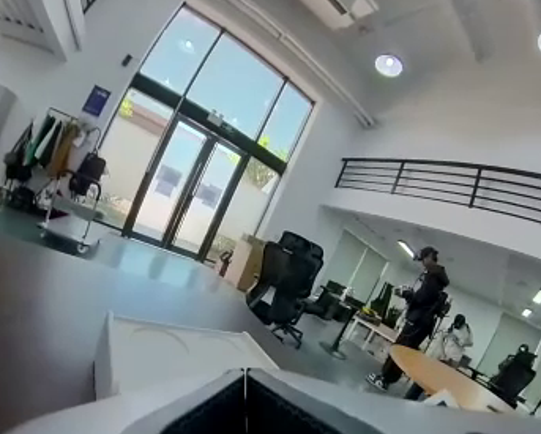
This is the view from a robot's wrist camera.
The photo places the point at (431,215) at a depth of 386 centimetres.
The point at (224,65) has a depth from the camera of 447 centimetres.
The point at (119,276) is at a depth of 55 centimetres.
Between the point at (399,109) and the point at (63,177), the one more in the foreground is the point at (63,177).
The photo places the point at (218,286) at a depth of 367 centimetres.
